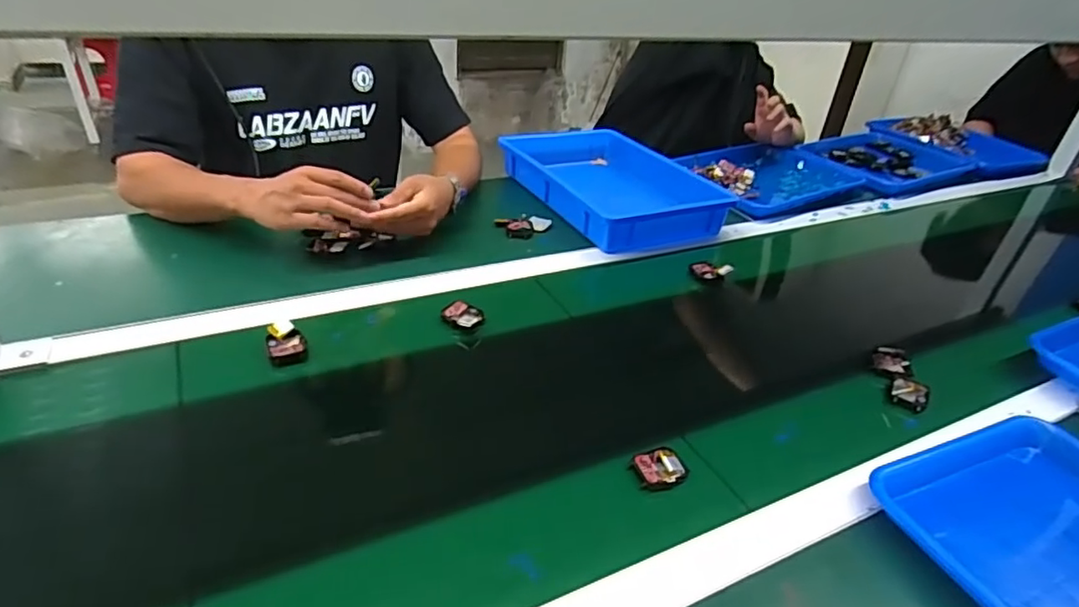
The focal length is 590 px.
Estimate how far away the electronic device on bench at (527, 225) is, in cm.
89.0
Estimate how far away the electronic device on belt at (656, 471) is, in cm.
51.6
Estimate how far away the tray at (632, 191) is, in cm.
99.4
